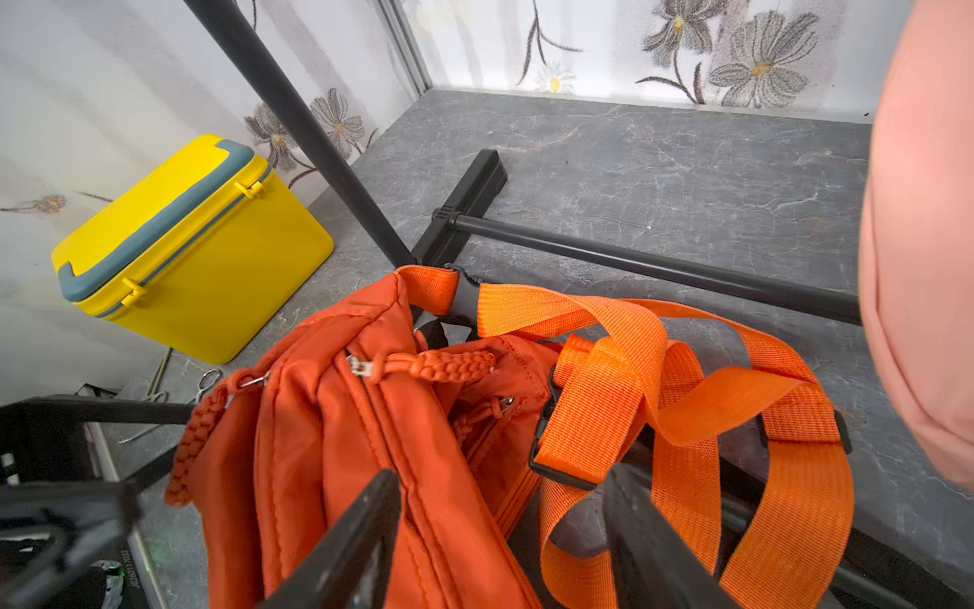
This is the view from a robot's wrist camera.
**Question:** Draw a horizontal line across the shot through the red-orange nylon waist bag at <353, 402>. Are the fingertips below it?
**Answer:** yes

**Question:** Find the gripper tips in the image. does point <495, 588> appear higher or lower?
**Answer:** lower

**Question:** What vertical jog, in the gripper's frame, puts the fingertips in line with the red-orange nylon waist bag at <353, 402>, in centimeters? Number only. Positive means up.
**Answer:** -3.5

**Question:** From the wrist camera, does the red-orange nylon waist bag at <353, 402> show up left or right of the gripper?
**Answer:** left

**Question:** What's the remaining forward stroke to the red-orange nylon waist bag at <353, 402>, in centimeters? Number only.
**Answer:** 6.9

